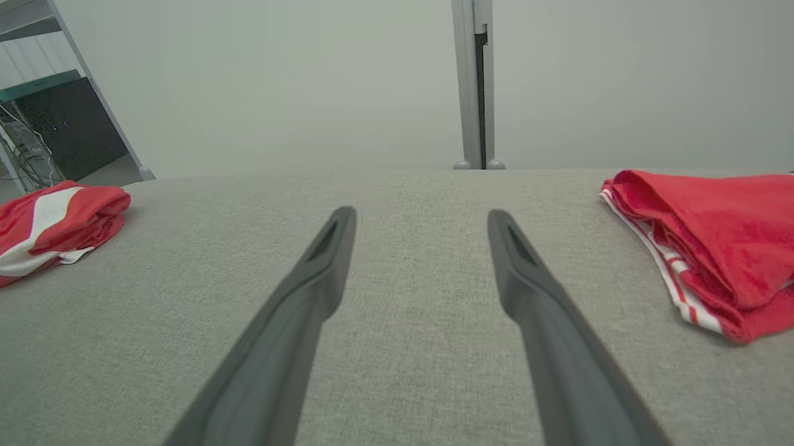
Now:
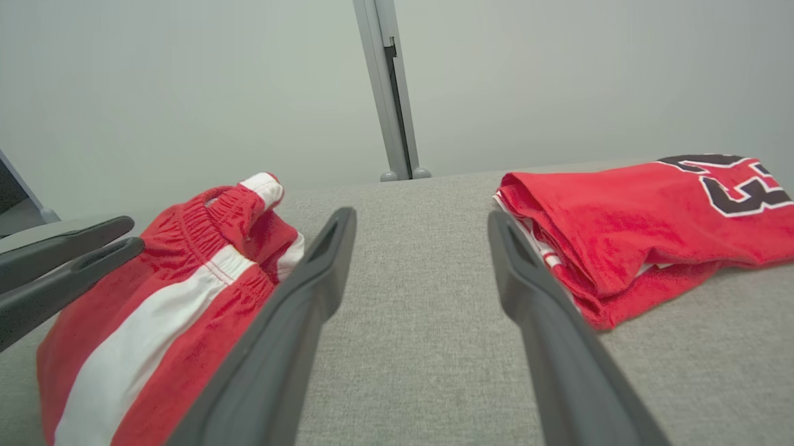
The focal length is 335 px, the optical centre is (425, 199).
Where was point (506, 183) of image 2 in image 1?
[620, 180]
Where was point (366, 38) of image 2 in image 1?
[458, 26]
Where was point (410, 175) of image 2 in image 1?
[483, 166]
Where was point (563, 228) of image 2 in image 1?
[697, 233]
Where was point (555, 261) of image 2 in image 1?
[683, 267]
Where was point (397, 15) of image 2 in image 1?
[493, 2]
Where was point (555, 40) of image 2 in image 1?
[661, 35]
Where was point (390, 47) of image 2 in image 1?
[482, 35]
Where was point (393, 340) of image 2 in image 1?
[508, 325]
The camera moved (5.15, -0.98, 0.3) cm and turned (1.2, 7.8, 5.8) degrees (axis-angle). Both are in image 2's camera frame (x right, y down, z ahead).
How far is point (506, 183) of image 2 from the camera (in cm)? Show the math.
Match in image 1: (620, 180)
Lens distortion: small
Without the rotation = (620, 180) rotated by (-1.2, -7.8, -5.8) degrees = (561, 172)
Shift in x = 561 - 506 = 55 px
Pixels from centre = 561 - 425 = 136 px
Depth = (focal length · move right - pixels from centre · move ahead) / shift = (335 · 5.15 - 136 · 0.3) / 55 = (1725.25 - 40.8) / 55 = 1684.45 / 55 = 30.6 cm
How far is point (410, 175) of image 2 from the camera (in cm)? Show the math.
Match in image 1: (483, 166)
Lens distortion: small
Without the rotation = (483, 166) rotated by (-1.2, -7.8, -5.8) degrees = (434, 170)
Shift in x = 434 - 410 = 24 px
Pixels from centre = 434 - 425 = 9 px
Depth = (focal length · move right - pixels from centre · move ahead) / shift = (335 · 5.15 - 9 · 0.3) / 24 = (1725.25 - 2.7) / 24 = 1722.55 / 24 = 71.8 cm
